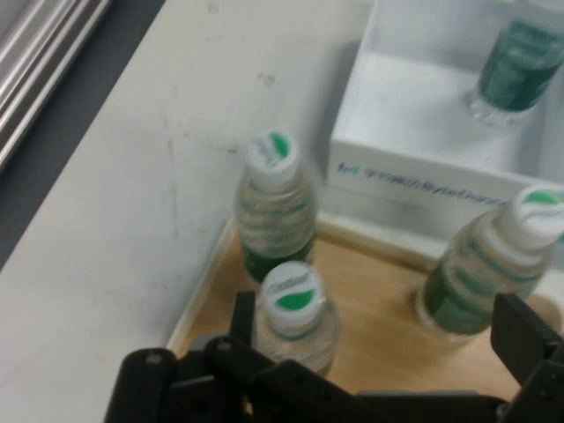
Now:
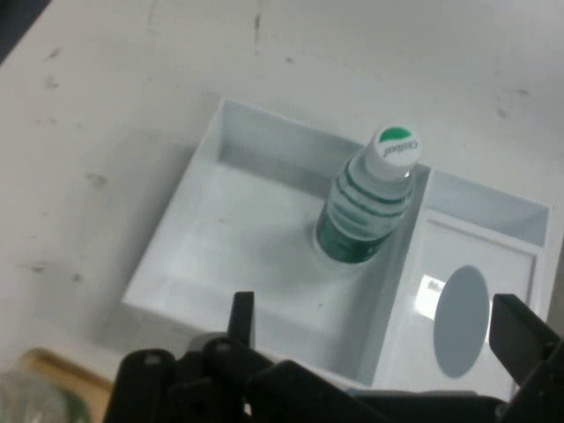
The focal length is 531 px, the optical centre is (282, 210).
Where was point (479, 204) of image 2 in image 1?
out of view
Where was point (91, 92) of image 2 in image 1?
[249, 12]
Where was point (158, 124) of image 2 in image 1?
[311, 30]
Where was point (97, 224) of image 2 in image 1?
[275, 111]
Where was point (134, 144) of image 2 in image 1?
[294, 48]
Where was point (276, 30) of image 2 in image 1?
out of view
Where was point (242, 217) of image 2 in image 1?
[401, 94]
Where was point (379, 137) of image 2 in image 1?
out of view
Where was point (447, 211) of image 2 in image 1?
out of view
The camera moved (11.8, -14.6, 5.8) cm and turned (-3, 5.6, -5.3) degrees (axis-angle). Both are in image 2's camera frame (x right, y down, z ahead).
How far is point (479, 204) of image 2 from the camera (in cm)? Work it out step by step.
Same point in image 1: out of view, so can't triangulate
Depth: about 47.7 cm
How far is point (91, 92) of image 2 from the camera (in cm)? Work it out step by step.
Same point in image 1: (249, 12)
Lens distortion: small
Without the rotation = (249, 12) rotated by (3, -5.6, 5.3) degrees = (216, -27)
Parallax in x = 216 - 91 = 125 px
Pixels from centre = 216 - 282 = -66 px
Depth = (focal length * move right - pixels from centre * move ahead) / parallax = (531 * 11.8 - (-66) * 5.8) / 125 = (6265.8 - (-382.8)) / 125 = 6648.6 / 125 = 53.2 cm
